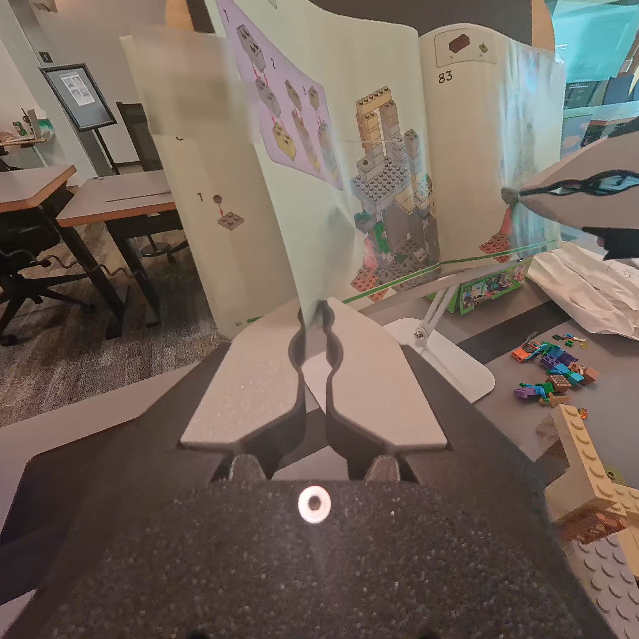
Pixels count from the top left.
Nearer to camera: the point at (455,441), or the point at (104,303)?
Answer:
point at (455,441)
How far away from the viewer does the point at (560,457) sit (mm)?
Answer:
158
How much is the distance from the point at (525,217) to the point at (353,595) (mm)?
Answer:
295
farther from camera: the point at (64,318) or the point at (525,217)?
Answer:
point at (64,318)
